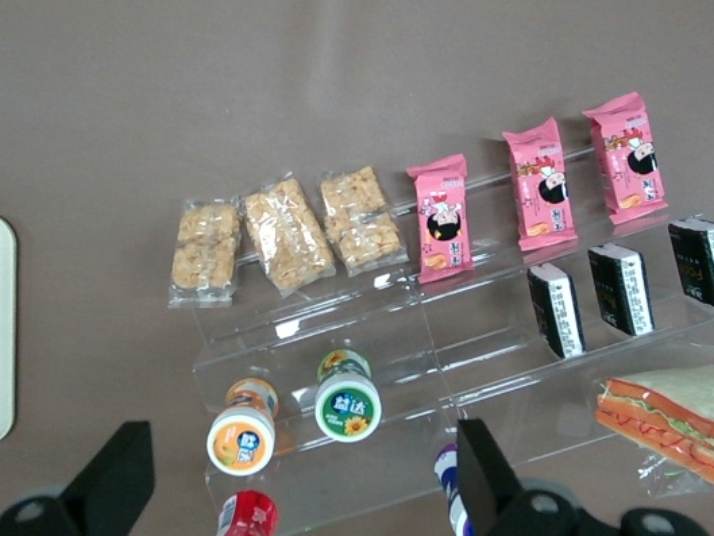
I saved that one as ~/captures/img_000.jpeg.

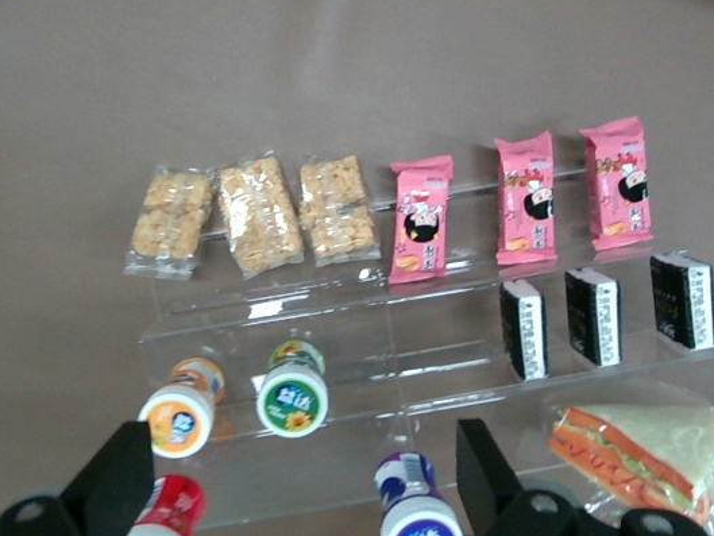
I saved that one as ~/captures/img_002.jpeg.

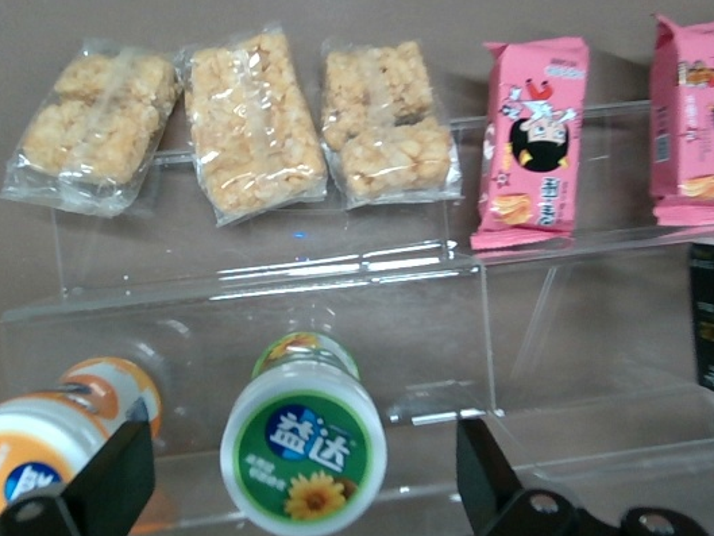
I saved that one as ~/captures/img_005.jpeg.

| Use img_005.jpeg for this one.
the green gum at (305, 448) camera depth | 17.1 cm |
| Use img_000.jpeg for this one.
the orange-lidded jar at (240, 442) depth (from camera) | 43.2 cm |
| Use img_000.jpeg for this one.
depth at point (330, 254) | 52.9 cm |
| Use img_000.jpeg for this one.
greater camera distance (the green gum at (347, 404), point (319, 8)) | point (319, 8) |
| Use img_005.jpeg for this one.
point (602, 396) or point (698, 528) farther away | point (602, 396) |
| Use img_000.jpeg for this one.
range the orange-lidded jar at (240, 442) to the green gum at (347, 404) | 9.3 cm |
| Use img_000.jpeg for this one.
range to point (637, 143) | 51.2 cm |
